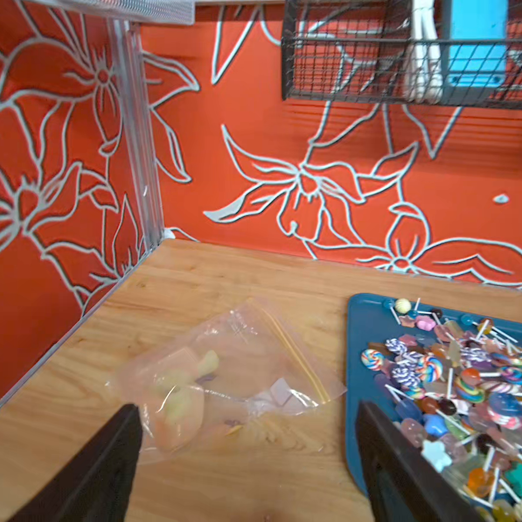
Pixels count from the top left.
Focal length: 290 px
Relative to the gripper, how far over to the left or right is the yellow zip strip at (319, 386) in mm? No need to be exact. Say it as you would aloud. Eighty millimetres to the right.
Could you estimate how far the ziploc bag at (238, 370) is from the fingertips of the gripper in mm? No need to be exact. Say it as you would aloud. Two hundred fifty-six millimetres.
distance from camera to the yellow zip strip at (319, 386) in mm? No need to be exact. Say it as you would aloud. Three hundred twelve millimetres.
